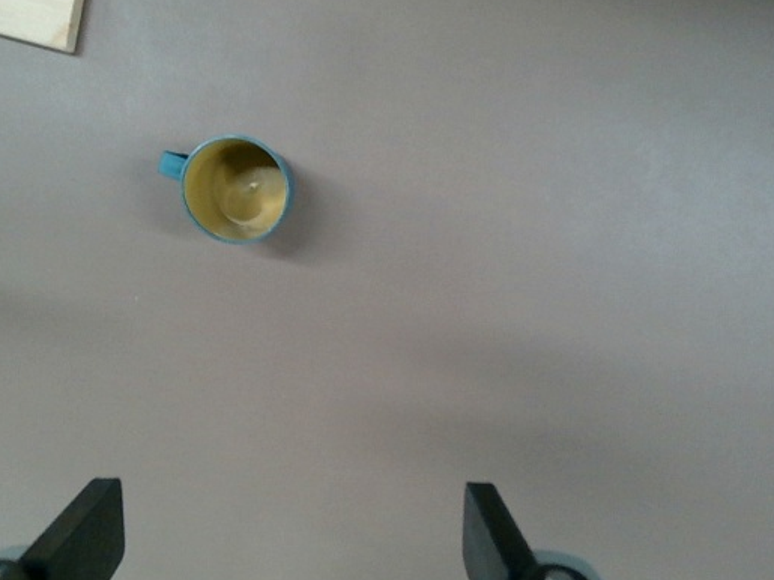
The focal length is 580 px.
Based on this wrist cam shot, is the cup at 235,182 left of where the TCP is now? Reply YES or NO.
YES
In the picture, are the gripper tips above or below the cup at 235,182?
below
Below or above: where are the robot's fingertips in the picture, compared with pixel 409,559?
above
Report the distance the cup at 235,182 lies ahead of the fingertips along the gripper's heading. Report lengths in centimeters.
38.8 centimeters
